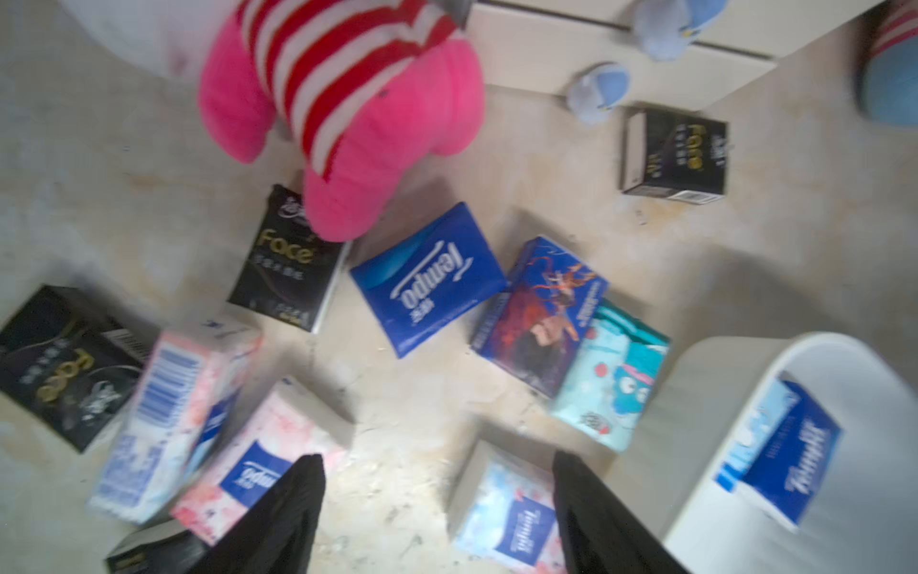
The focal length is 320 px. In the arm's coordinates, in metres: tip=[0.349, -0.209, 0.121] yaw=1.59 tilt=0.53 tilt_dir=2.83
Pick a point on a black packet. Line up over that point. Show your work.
Black packet: pixel (291, 270)
Where the gripper would land: (414, 379)
Error right in the image ≈ -0.065 m
Error up in the image ≈ 0.061 m
Image right, in the arm's axes = (cos(yaw), sin(yaw)) = (cos(1.59), sin(1.59)) = (-0.019, 1.000)
Image up, in the arm's axes = (-sin(yaw), cos(yaw)) = (-1.000, -0.019)
Move = error right × image right + error up × image up = -0.065 × (-0.019, 1.000) + 0.061 × (-1.000, -0.019) = (-0.060, -0.066) m
New position = tip + move = (0.349, -0.209) + (-0.060, -0.066) = (0.289, -0.275) m
Length of the move = √((-0.060)² + (-0.066)²) = 0.089 m
Lined up before moving (within 0.02 m)? 0.089 ≥ 0.02, so no
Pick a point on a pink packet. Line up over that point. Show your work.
Pink packet: pixel (294, 427)
Where the gripper would land: (414, 379)
Error right in the image ≈ -0.062 m
Error up in the image ≈ -0.013 m
Image right, in the arm's axes = (cos(yaw), sin(yaw)) = (cos(1.59), sin(1.59)) = (-0.019, 1.000)
Image up, in the arm's axes = (-sin(yaw), cos(yaw)) = (-1.000, -0.019)
Move = error right × image right + error up × image up = -0.062 × (-0.019, 1.000) + (-0.013) × (-1.000, -0.019) = (0.014, -0.062) m
New position = tip + move = (0.349, -0.209) + (0.014, -0.062) = (0.363, -0.271) m
Length of the move = √(0.014² + (-0.062)²) = 0.064 m
Lined up before moving (within 0.02 m)? 0.064 ≥ 0.02, so no
